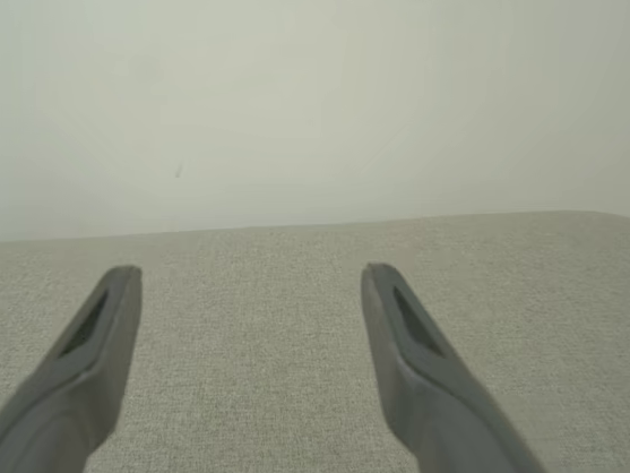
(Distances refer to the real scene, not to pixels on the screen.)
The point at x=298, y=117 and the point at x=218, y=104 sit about 0.082 meters from each other.
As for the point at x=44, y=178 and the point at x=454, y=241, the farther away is the point at x=44, y=178.
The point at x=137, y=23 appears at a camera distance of 0.507 meters.
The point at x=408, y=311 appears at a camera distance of 0.095 meters.
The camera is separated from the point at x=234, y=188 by 0.596 meters.
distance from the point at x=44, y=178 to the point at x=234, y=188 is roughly 0.204 meters
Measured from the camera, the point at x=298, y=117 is 0.566 meters away.
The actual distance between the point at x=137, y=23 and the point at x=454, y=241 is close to 0.351 meters.
